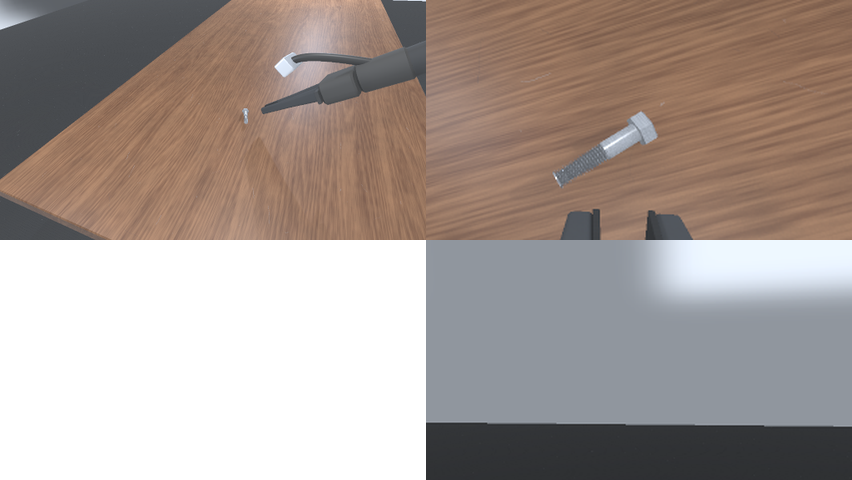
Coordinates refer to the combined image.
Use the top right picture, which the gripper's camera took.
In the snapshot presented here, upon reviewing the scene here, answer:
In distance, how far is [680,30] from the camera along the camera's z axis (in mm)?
181

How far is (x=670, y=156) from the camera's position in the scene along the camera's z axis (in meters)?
0.142

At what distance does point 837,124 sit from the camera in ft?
0.480

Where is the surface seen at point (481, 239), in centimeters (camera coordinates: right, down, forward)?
(-6.3, 4.8, 12.7)

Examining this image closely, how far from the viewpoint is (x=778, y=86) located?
0.158 meters

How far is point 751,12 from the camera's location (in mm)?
184

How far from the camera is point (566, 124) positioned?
0.504ft

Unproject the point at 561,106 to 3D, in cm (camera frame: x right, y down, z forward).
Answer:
(-3.9, -0.6, 15.9)

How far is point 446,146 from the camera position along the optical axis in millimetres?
151

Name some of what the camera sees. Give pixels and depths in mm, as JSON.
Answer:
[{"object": "bolt", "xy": [610, 147], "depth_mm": 135}]

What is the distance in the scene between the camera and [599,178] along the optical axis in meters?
0.138
